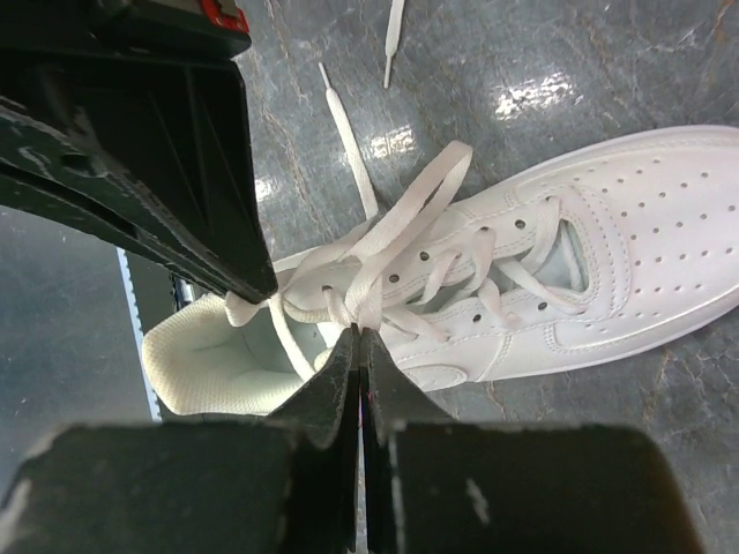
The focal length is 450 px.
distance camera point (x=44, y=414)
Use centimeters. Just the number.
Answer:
47.2
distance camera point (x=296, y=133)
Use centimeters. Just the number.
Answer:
29.8
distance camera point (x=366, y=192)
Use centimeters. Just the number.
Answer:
28.0
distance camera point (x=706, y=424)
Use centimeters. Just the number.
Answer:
21.5
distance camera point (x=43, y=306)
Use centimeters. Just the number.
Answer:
44.9
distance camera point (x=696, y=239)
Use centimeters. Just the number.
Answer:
16.1
